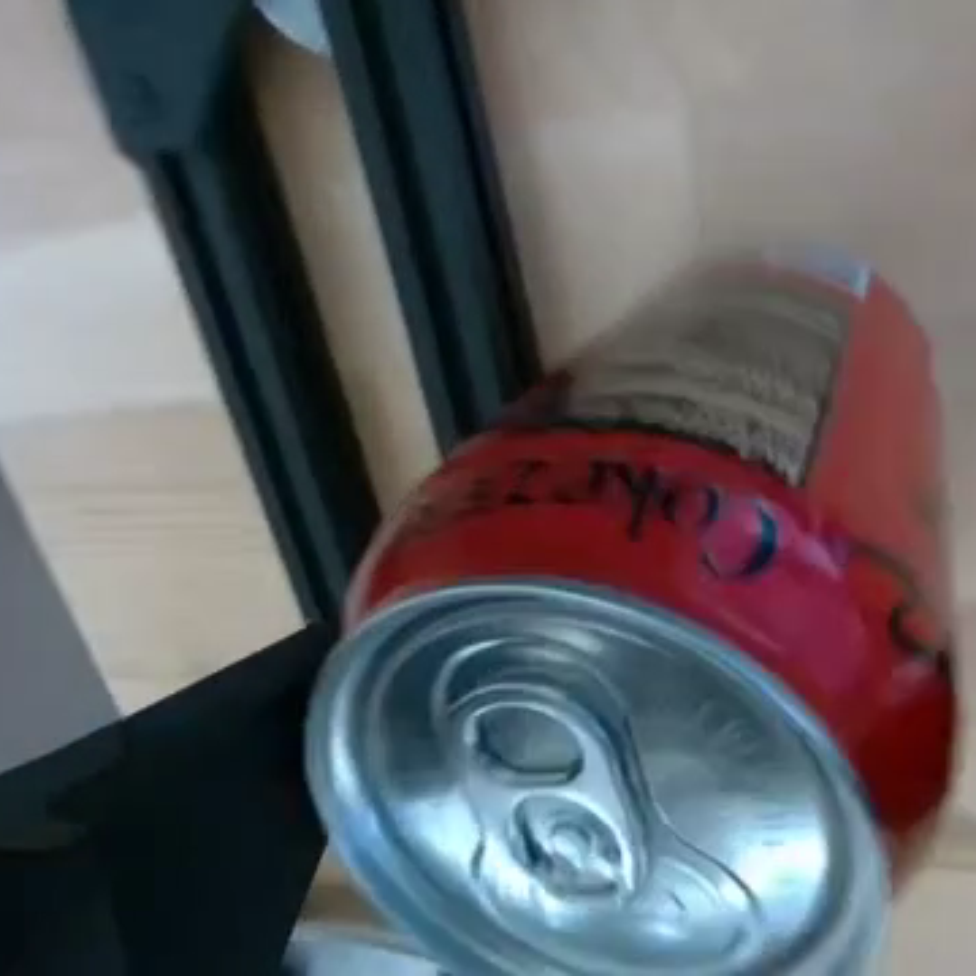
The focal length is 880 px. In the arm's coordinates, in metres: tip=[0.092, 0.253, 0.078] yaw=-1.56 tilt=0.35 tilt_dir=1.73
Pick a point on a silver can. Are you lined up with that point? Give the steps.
Silver can: pixel (592, 798)
Going straight down, the gripper lands at: (677, 649)
Error right in the picture ≈ 0.001 m
Error up in the picture ≈ 0.006 m (measured parallel to the ground, though from here the point appears below the landing spot)
Picture right, in the arm's axes = (cos(yaw), sin(yaw)) = (cos(-1.56), sin(-1.56)) = (0.011, -1.000)
Picture up, in the arm's axes = (-sin(yaw), cos(yaw)) = (1.000, 0.011)
Move = error right × picture right + error up × picture up = 0.001 × (0.011, -1.000) + 0.006 × (1.000, 0.011) = (0.006, -0.001) m
Target = tip + move = (0.092, 0.253) + (0.006, -0.001) = (0.098, 0.252) m
Distance to move = √(0.006² + (-0.001)²) = 0.006 m
Lined up (within 0.02 m)? 0.006 < 0.02, so yes
